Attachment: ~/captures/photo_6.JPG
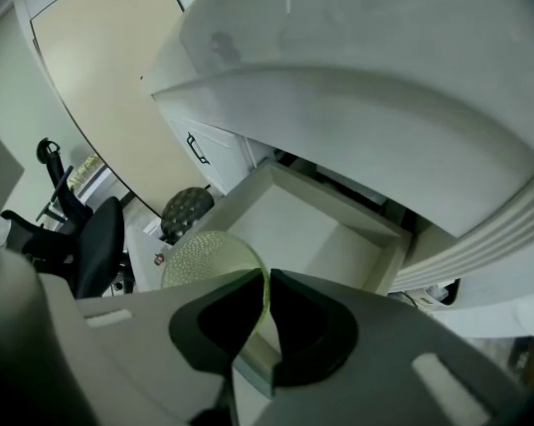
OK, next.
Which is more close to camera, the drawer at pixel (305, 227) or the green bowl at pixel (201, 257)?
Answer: the green bowl
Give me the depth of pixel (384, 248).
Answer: 187 millimeters
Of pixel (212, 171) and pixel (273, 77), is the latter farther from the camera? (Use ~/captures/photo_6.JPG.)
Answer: nope
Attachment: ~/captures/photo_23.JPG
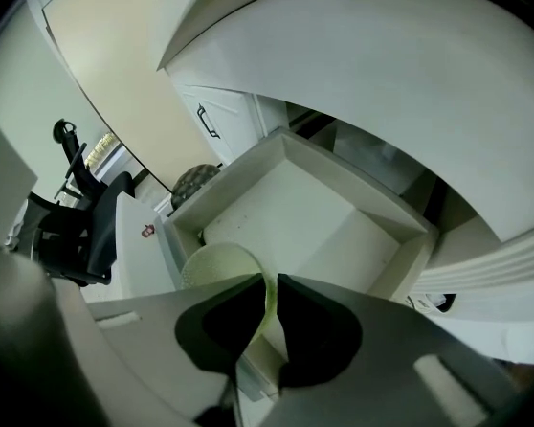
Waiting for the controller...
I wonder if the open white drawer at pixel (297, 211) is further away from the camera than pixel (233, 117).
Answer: nope
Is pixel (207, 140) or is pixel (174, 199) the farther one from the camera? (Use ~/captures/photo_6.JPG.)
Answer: pixel (174, 199)
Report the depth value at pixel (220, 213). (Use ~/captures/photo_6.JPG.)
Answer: 245 millimeters
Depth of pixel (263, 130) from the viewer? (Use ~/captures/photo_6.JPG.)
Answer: 162 millimeters
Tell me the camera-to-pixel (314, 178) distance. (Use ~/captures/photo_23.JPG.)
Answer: 212 millimeters
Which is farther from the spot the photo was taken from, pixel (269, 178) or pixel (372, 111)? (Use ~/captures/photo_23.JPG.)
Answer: pixel (269, 178)
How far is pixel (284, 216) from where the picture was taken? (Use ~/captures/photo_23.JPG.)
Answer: 210 millimeters
